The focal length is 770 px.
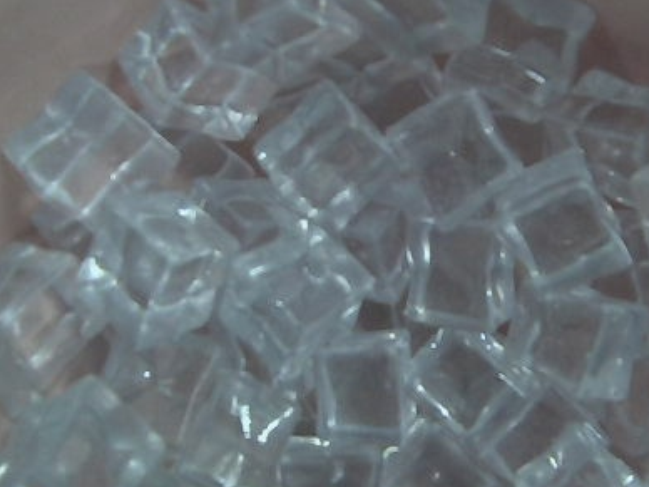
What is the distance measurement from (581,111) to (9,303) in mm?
127

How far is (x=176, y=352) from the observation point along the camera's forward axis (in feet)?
0.552

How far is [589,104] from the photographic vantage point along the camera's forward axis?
6.41 inches

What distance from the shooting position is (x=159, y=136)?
16.7 cm

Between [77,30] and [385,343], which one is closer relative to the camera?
[77,30]

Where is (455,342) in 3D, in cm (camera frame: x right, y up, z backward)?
(3.0, -2.2, -17.4)

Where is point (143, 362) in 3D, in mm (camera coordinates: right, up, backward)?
(-37, -25, -167)

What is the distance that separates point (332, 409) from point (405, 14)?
0.282 feet

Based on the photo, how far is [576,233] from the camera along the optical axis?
16.5 centimetres

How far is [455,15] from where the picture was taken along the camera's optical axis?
148 mm

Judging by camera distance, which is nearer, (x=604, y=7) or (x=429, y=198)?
(x=604, y=7)

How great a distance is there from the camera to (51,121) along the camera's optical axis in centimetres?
16.2

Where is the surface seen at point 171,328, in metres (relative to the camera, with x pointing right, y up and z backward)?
(-0.032, -0.018, -0.168)

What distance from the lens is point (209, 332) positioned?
6.65 inches

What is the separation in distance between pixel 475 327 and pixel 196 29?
88 mm

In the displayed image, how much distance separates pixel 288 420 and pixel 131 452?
0.033 m

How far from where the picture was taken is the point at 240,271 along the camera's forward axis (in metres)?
0.168

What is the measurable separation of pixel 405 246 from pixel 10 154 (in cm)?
8.3

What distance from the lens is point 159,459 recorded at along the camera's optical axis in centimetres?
16.6

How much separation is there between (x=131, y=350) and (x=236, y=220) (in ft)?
0.114
